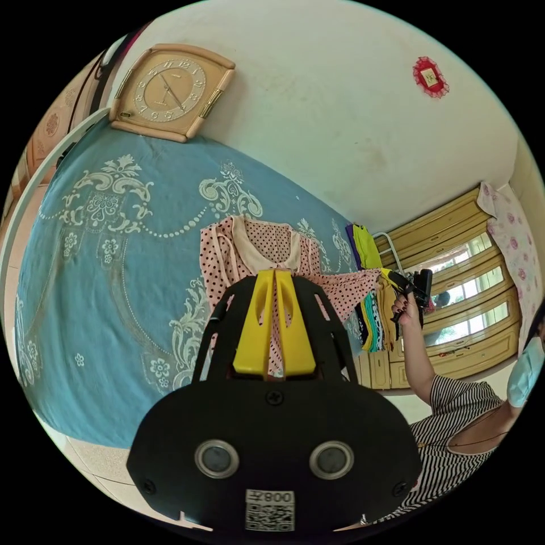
distance camera to the surface at (217,197) (inches): 14.7
distance camera to the surface at (185,164) (inches): 13.0
distance camera to the surface at (395,394) (inches): 40.0
distance camera to the surface at (141,267) (inches): 8.5
distance camera to the surface at (313,219) (inches): 26.8
distance camera to the surface at (377,395) (inches): 1.7
range to the surface at (218,165) (inches): 16.1
